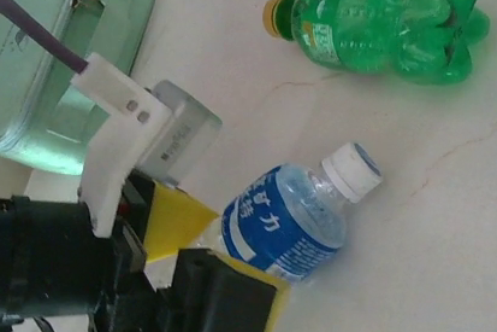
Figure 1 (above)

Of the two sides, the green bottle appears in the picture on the right.
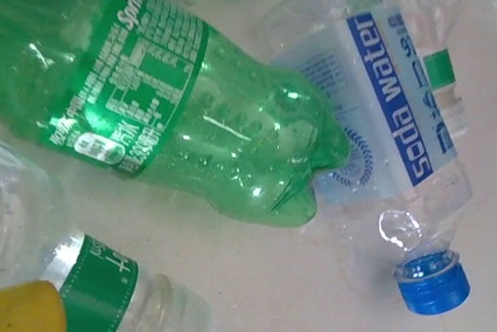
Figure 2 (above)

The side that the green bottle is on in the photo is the left.
